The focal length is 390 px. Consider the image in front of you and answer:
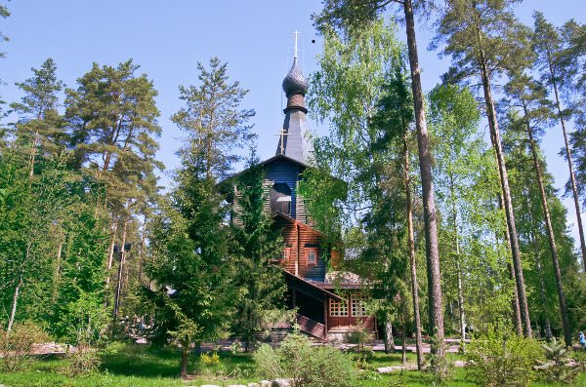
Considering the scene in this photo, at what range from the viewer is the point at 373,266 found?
14.8 meters

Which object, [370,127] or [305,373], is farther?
[370,127]

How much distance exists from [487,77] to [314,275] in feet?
43.7

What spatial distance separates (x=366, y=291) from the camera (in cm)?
1520

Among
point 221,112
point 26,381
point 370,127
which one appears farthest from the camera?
point 221,112

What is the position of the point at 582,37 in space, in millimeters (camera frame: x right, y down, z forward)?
(12156, -6560, 16297)

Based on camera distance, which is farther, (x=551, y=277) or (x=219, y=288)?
(x=551, y=277)

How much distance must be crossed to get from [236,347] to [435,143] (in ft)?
34.9

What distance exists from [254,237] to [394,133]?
7.16m

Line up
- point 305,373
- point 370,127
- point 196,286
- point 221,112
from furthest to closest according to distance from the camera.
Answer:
1. point 221,112
2. point 370,127
3. point 196,286
4. point 305,373

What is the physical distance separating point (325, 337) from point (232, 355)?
5.92 meters

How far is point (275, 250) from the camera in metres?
16.7

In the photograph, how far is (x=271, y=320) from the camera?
1527 cm

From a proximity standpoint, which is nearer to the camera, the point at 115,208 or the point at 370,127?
the point at 370,127

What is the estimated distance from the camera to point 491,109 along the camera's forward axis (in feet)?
47.6

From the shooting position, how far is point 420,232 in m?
15.1

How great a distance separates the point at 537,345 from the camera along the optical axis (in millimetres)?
8297

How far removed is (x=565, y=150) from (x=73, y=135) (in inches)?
1087

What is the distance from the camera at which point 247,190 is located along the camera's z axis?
16953mm

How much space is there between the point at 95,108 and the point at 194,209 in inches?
613

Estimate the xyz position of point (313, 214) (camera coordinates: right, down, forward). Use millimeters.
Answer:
(896, 917, 16562)

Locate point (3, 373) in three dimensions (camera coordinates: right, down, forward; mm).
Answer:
(-7424, 4632, 9953)

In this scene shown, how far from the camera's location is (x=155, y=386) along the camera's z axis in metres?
9.26
